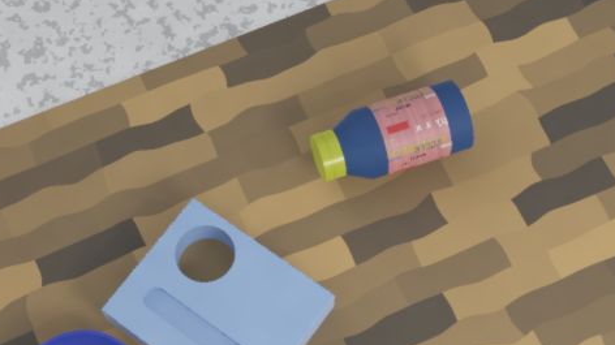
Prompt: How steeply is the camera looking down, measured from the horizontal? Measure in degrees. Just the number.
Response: 66

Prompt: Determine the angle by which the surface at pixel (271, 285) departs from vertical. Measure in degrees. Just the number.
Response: 90

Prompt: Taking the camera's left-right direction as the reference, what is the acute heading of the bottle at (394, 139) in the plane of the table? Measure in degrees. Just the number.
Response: 19

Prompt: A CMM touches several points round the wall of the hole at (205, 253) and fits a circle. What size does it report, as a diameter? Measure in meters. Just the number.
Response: 0.037

